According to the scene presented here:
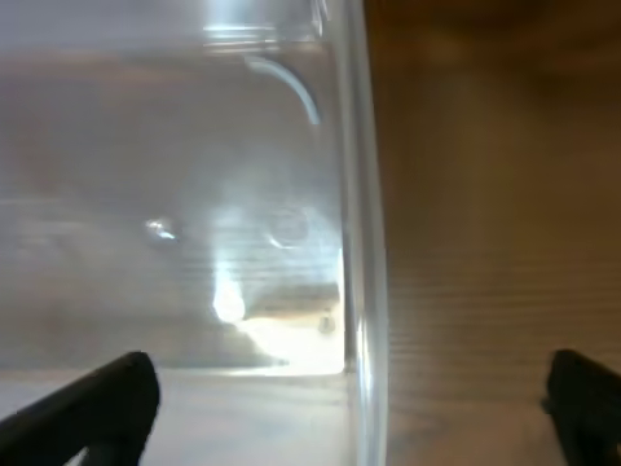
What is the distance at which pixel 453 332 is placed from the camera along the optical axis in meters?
0.205

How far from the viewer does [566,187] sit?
177 millimetres

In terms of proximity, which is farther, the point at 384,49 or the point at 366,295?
the point at 366,295

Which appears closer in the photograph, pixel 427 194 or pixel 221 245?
pixel 427 194

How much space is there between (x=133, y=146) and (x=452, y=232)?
0.152 metres

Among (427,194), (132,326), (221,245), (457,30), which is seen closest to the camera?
(457,30)

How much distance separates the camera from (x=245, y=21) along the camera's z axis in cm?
17.7

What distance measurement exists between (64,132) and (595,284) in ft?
0.849

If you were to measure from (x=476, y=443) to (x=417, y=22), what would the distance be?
0.213 metres

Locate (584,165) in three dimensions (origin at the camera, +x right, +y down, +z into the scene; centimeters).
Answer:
(12.0, -3.0, 17.3)

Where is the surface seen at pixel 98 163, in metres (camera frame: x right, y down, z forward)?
(-0.098, -0.032, 0.204)

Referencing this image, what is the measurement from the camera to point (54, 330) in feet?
0.772

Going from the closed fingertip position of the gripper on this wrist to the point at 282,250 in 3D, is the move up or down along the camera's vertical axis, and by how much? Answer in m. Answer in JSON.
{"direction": "up", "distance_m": 0.026}

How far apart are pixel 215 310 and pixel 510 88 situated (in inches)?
6.80

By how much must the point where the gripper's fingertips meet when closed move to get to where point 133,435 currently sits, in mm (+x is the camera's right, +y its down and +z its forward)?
(-44, 7, -5)

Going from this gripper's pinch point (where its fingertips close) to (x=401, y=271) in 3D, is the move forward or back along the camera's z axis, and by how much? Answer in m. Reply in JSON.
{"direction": "forward", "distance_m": 0.104}

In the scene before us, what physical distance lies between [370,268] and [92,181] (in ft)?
0.455

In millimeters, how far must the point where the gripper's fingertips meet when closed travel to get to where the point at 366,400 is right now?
141

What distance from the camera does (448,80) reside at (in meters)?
0.172

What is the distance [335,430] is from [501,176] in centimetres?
16.0

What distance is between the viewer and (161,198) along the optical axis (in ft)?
0.673

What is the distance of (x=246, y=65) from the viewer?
182mm

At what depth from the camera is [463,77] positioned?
0.171m

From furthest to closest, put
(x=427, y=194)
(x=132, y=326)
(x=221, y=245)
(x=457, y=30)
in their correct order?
1. (x=132, y=326)
2. (x=221, y=245)
3. (x=427, y=194)
4. (x=457, y=30)

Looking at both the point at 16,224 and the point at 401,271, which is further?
the point at 16,224

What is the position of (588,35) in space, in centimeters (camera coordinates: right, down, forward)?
(11.2, -8.0, 15.9)

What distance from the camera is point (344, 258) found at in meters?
0.201
